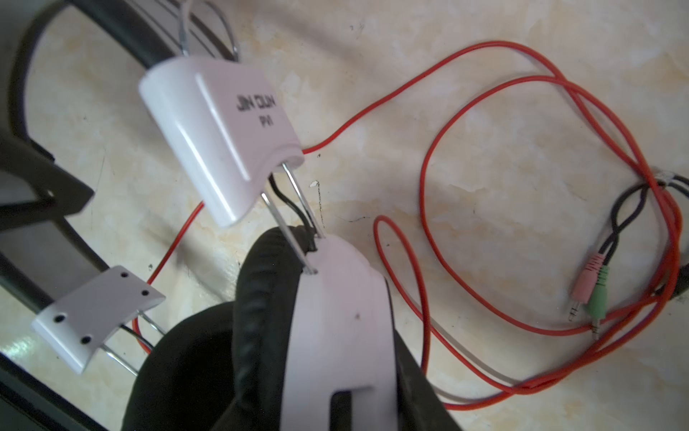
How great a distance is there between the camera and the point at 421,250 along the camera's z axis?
0.596 feet

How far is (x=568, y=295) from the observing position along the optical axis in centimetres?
17.4

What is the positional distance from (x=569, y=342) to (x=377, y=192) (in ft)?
0.555

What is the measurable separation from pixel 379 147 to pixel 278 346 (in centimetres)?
15.3

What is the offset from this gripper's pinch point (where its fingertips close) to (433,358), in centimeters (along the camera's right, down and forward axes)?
(7.4, 5.6, 8.3)

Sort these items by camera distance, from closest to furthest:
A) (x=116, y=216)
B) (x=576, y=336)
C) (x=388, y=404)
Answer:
(x=388, y=404)
(x=576, y=336)
(x=116, y=216)

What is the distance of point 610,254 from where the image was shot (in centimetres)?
16.9

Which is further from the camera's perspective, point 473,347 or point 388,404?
point 473,347

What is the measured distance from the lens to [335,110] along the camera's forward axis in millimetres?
191

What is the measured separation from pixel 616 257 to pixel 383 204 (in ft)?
0.559

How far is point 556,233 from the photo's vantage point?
0.177 m

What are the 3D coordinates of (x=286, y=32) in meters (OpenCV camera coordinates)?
(-0.038, -0.131, 0.196)

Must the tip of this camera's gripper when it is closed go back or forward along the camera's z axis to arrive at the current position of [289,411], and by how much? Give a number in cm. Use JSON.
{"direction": "back", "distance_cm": 3.6}

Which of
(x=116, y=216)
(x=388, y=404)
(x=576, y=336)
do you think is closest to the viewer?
(x=388, y=404)

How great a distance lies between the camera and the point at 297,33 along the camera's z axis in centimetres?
19.6

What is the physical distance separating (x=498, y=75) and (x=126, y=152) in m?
0.303

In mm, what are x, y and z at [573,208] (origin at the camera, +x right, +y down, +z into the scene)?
(176, 3, 177)

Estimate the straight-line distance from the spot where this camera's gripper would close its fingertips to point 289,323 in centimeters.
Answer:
3.4

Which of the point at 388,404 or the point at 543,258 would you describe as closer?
the point at 388,404

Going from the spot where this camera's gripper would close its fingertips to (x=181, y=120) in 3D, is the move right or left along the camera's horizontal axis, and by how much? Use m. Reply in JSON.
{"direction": "left", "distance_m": 0.035}

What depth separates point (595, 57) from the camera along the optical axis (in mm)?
182

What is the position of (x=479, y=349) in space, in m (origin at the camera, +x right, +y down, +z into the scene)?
(0.106, 0.099, 0.176)

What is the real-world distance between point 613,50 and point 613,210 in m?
0.112

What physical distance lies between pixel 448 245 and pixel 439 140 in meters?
0.075

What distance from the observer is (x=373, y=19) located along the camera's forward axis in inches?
7.60

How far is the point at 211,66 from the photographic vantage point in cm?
6.3
